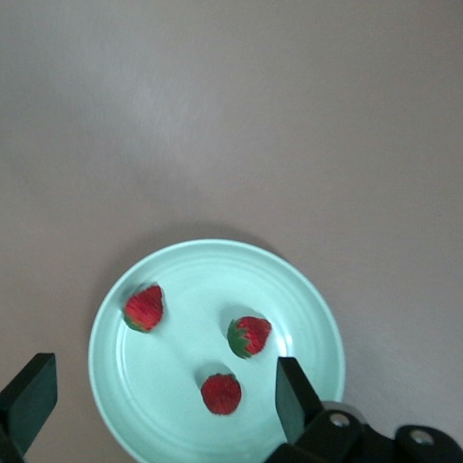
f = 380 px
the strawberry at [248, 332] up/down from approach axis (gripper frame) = down 0.021 m
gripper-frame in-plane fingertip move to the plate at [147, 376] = left 0.027 m, then down 0.071 m
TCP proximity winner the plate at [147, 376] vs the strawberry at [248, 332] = the strawberry
